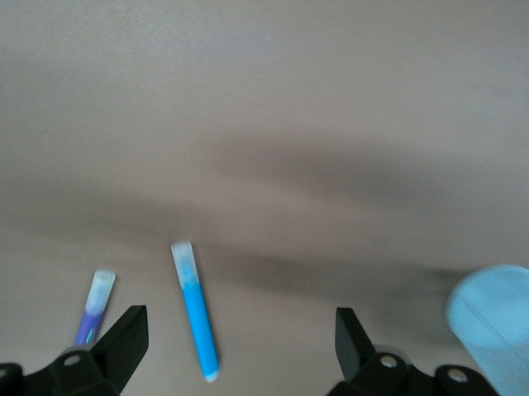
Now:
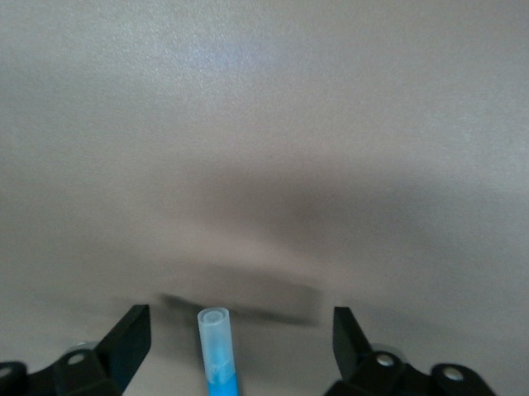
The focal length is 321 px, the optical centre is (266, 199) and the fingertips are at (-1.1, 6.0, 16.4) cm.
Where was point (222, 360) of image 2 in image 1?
[189, 274]
